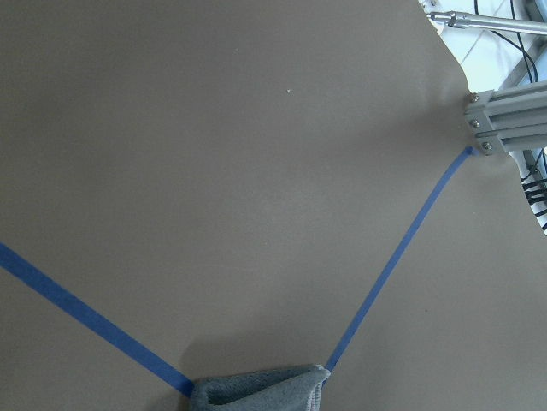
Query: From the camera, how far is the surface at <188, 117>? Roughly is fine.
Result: ~28 centimeters
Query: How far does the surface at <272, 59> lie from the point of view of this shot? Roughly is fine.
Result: ~31 centimeters
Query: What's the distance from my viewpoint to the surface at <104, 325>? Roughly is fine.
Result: ~25 centimeters
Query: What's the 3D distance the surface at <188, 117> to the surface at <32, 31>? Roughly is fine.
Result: ~10 centimeters
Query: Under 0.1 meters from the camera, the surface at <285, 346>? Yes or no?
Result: No
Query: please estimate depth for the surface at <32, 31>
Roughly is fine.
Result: ~23 centimeters
